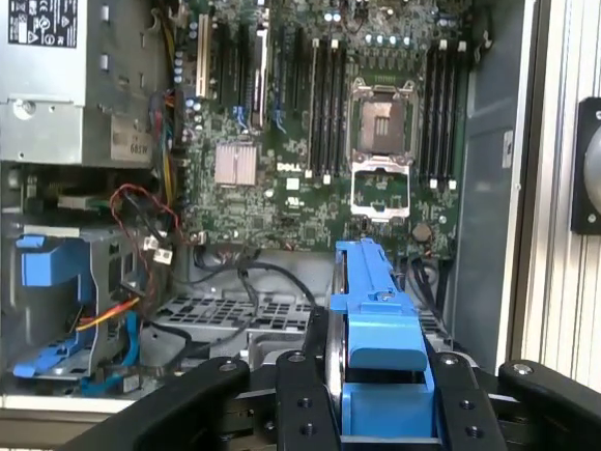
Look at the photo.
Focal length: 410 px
[request] Judging by the image, how wide do you think the small silver chip near (234, 158) is? In millimeters, please.
[reply] about 44 mm
